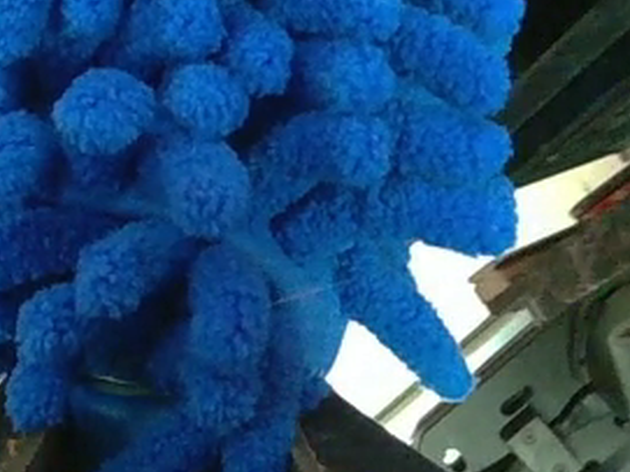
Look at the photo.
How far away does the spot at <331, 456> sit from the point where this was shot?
9 centimetres.
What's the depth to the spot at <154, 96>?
10 centimetres.
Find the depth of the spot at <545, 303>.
19 centimetres.
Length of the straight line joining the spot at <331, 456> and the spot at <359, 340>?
30 centimetres.
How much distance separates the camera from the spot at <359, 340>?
39 centimetres.
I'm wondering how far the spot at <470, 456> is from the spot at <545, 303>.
21 centimetres.
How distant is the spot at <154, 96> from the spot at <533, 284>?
11 centimetres.
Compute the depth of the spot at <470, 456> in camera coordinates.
39 centimetres.
